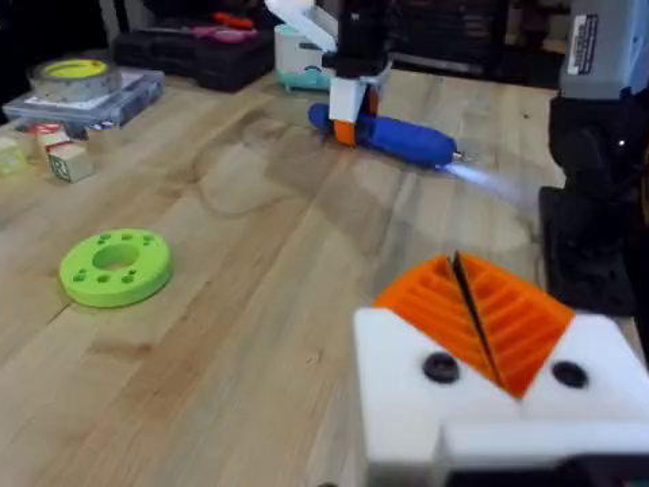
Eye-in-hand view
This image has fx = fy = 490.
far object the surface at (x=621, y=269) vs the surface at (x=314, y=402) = surface at (x=621, y=269)
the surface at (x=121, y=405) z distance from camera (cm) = 32.8
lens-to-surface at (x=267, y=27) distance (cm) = 91.7
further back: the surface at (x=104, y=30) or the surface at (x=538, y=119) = surface at (x=104, y=30)
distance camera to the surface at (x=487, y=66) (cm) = 167.8
